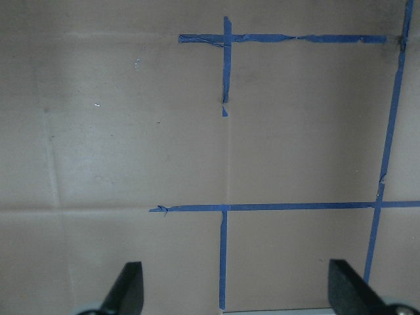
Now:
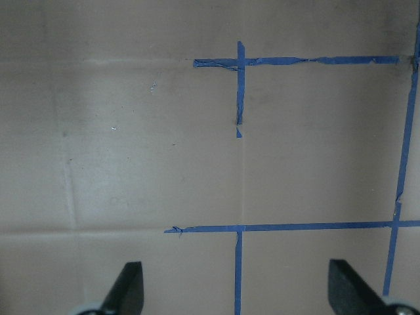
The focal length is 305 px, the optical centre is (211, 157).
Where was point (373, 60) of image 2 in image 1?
[361, 39]
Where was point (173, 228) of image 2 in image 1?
[158, 206]
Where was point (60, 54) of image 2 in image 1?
[40, 27]
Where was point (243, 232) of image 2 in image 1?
[228, 212]
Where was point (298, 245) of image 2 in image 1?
[283, 225]
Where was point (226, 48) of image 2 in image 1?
[212, 23]
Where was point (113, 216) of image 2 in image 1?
[97, 194]
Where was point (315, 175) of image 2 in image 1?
[300, 155]
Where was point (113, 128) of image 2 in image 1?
[97, 104]
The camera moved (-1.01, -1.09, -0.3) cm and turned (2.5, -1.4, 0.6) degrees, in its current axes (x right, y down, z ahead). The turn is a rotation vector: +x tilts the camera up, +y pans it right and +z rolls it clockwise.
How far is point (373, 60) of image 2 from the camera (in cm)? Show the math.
Match in image 1: (361, 39)
Lens distortion: small
With the camera's turn undone = (361, 39) rotated by (-2.5, 1.4, -0.6) degrees = (367, 51)
Disparity in y = 51 - 60 = -9 px, too small to triangulate
Estimated depth ≈ 41.0 cm
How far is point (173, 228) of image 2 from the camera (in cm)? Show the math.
Match in image 1: (158, 206)
Lens distortion: small
With the camera's turn undone = (158, 206) rotated by (-2.5, 1.4, -0.6) degrees = (166, 220)
Disparity in y = 220 - 228 = -8 px, too small to triangulate
Estimated depth ≈ 45.9 cm
